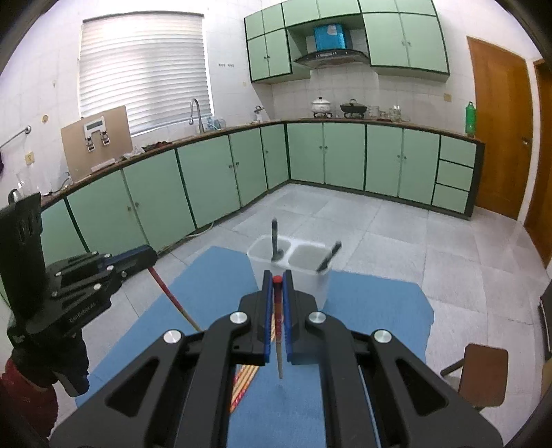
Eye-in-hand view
### Tell me how far into the scene the white two-compartment holder at (304, 272) sits, measured from the camera. (Unit: m)
That's 0.32 metres.

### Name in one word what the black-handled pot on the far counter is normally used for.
Cooking

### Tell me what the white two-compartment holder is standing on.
The white two-compartment holder is on the blue mat.

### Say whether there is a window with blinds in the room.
Yes, there is a window with blinds on the left wall.

### What's the as-the-crow-flies distance from the mat at (373, 303) to the white two-compartment holder at (304, 272)? (Unit: m)
approx 0.19 metres

